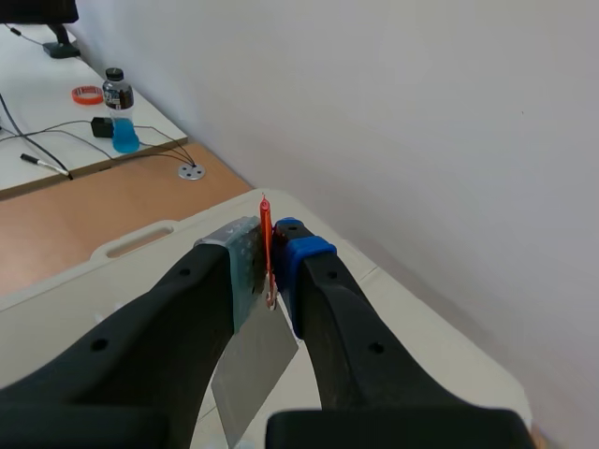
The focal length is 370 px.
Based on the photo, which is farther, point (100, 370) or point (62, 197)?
point (62, 197)

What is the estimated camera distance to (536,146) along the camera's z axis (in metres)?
0.49

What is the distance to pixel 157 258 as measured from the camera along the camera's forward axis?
531 millimetres

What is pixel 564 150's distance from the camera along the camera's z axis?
474 mm

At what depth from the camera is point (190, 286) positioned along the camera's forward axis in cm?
8.3

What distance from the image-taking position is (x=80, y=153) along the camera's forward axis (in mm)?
964

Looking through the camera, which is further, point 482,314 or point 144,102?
point 144,102

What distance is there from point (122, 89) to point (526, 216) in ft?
2.98

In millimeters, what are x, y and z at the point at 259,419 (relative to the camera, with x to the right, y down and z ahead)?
(-50, 220, 404)

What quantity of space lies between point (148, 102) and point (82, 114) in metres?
0.20

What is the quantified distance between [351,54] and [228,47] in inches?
13.94

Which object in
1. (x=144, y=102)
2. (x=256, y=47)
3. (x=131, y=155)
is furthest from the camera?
(x=144, y=102)

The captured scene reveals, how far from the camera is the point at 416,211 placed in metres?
0.68

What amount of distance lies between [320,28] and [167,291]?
0.69m

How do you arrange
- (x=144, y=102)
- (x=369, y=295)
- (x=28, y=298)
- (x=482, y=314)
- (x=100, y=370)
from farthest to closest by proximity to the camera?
1. (x=144, y=102)
2. (x=482, y=314)
3. (x=369, y=295)
4. (x=28, y=298)
5. (x=100, y=370)

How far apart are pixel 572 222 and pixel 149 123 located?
1.09 m

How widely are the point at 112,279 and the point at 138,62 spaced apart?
0.95 meters

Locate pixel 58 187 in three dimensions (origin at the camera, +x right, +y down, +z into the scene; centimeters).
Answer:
(-60.2, -8.5, 88.4)

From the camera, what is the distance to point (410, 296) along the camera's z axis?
570mm

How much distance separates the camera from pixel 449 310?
712 mm

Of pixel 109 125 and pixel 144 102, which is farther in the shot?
pixel 144 102

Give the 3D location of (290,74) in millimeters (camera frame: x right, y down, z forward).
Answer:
(-30, -306, 756)

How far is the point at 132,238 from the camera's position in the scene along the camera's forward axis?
1.816ft
